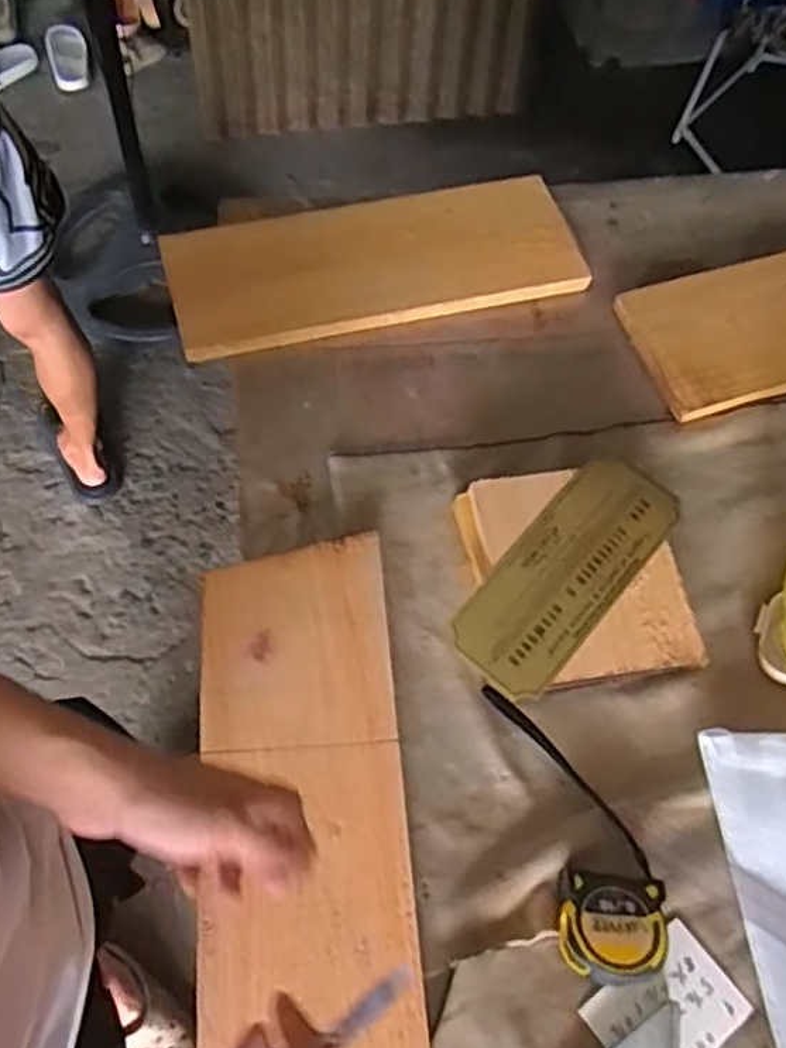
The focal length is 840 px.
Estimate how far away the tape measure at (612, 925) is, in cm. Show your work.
Edges: (612, 874), (612, 984)
Physical span: about 7.4 cm
Span in the image = 984 - 874 = 110 px
Distance = focal length * physical span / span in the image = 840 * 7.4 / 110 = 56.5 cm
